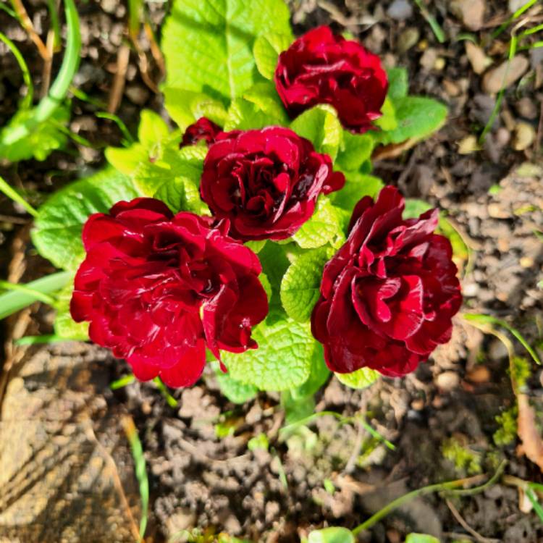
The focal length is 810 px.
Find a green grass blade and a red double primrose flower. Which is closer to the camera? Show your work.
Green grass blade: at (502, 90), depth ≈ 21.0 cm
Red double primrose flower: at (166, 289), depth ≈ 13.1 cm
Depths: 13.1 < 21.0
Closer: red double primrose flower
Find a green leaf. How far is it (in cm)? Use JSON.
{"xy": [75, 213], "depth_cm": 16.8}
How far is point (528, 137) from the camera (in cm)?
20.9
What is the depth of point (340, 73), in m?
0.15
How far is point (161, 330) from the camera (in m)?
0.13
